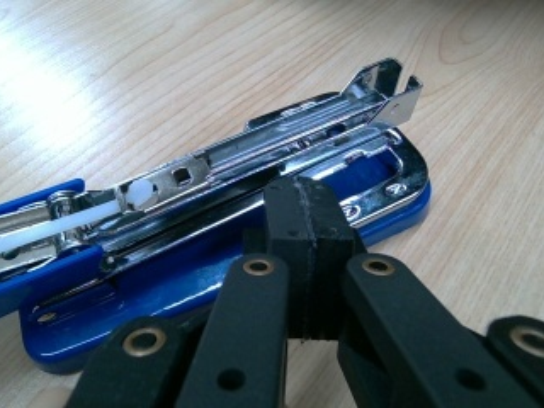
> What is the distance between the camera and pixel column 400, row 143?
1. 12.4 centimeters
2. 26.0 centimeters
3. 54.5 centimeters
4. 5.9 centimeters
1. 12.4 centimeters
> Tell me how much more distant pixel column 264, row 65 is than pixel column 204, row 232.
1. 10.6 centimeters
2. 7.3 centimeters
2. 7.3 centimeters
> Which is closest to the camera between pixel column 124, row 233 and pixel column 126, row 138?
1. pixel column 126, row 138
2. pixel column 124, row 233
2. pixel column 124, row 233
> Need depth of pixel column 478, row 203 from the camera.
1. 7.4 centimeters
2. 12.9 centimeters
2. 12.9 centimeters
